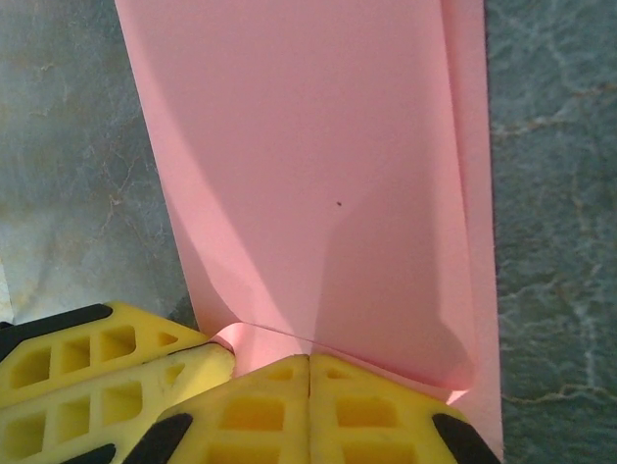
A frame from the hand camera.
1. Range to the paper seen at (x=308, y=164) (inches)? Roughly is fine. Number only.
3
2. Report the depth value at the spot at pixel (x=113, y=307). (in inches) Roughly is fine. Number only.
5
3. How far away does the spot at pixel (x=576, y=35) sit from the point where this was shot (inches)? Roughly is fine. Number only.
2
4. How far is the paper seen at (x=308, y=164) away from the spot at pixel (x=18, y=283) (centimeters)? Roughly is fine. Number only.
50
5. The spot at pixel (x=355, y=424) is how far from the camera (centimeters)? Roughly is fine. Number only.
7
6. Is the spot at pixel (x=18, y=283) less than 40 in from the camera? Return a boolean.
true
